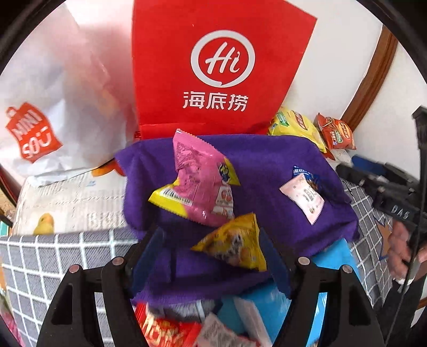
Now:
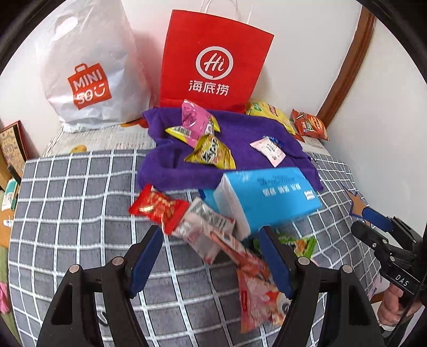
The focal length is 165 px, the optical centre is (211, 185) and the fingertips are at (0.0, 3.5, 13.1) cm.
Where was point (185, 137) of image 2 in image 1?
[184, 205]
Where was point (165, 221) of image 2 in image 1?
out of view
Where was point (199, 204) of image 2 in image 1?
[215, 329]
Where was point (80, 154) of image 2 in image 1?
[45, 241]
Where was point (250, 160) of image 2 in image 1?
[282, 219]
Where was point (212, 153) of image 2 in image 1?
[233, 256]
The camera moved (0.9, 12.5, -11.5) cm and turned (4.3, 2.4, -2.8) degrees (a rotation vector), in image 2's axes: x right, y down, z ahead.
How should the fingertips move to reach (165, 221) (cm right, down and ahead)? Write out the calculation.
Same point in image 1: out of view, so can't triangulate
Depth by eye ≈ 19.3 cm
Right of the camera ≈ -5.6 cm
Down from the camera ≈ 4.4 cm
Offset = (right, down, depth) − fingertips = (-5.6, 4.4, 19.3) − (0.0, 3.5, 13.1) = (-5.6, 0.9, 6.2) cm
Between the fingers? no
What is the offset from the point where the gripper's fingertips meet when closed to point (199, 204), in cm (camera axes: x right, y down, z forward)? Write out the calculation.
Same point in image 1: (215, 329)
Lens distortion: too large to triangulate
Depth by eye ≈ 22.1 cm
Right of the camera = (x − centre x) × depth ÷ focal length = (199 − 211) × 22.1 ÷ 165 = -1.6 cm
Down from the camera = (y − centre y) × depth ÷ focal length = (204 − 185) × 22.1 ÷ 165 = 2.5 cm
Offset = (right, down, depth) − fingertips = (-1.6, 2.5, 22.1) − (0.0, 3.5, 13.1) = (-1.6, -1.0, 9.0) cm
Between the fingers? no
